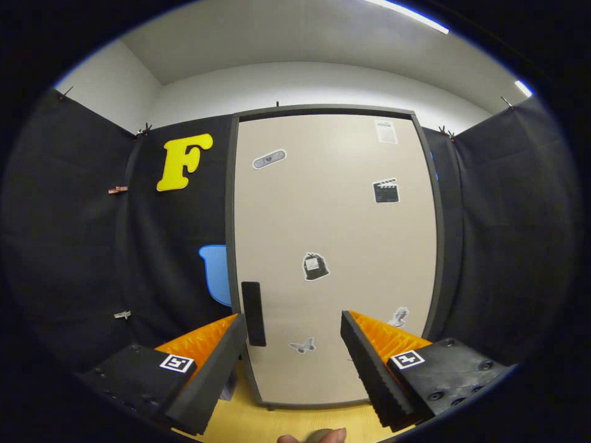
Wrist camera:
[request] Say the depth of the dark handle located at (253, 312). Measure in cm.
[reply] About 32.4 centimetres
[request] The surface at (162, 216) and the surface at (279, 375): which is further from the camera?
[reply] The surface at (162, 216)
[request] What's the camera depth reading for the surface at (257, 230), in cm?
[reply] About 33.6 centimetres
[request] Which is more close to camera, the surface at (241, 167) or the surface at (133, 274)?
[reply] The surface at (241, 167)
